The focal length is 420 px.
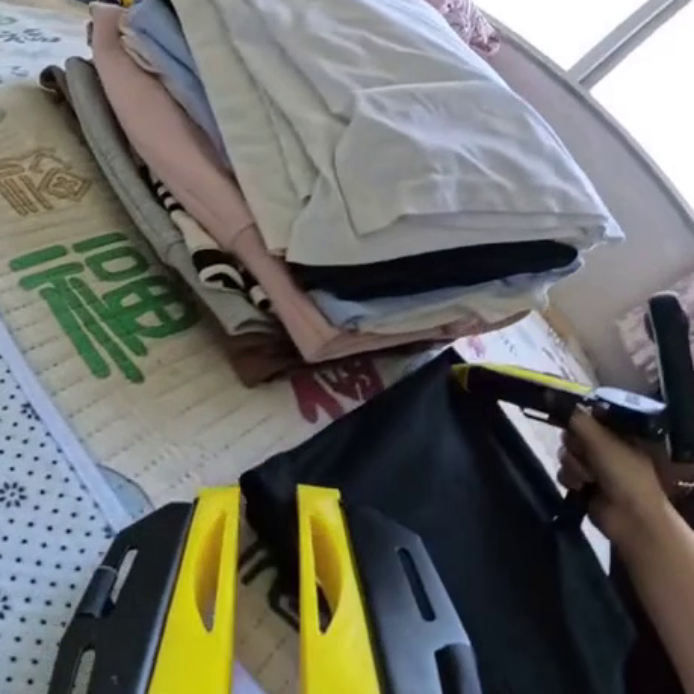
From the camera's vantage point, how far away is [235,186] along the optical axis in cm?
21.5

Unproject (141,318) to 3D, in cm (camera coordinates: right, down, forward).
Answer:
(-10.2, -1.9, 20.0)

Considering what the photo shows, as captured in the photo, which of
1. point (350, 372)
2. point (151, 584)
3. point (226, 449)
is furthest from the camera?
point (350, 372)

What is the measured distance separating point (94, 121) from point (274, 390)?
0.761 feet

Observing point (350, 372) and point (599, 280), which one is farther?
point (599, 280)

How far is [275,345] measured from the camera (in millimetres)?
222

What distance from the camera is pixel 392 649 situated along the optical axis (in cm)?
6.3

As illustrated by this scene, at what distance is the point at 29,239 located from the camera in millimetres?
187

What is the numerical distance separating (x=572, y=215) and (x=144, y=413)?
282 millimetres

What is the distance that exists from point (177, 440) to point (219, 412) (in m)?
0.030

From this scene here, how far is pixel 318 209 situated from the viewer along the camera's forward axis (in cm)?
20.0

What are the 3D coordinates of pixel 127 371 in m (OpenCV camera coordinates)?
(-0.097, 0.007, 0.174)

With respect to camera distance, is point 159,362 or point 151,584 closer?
point 151,584

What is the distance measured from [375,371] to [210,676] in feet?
0.834

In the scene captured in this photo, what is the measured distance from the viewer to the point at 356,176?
19.9 centimetres

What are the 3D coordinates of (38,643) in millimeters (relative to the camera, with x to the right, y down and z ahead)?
(-91, 82, 80)

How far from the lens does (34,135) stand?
9.93 inches

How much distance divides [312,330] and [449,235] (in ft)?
0.301

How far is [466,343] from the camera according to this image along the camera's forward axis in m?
0.459

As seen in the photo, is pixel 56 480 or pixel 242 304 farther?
pixel 242 304

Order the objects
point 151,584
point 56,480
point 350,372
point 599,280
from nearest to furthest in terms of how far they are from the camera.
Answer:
point 151,584 < point 56,480 < point 350,372 < point 599,280

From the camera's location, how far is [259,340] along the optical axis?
0.705 feet

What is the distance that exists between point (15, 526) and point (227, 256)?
0.151m
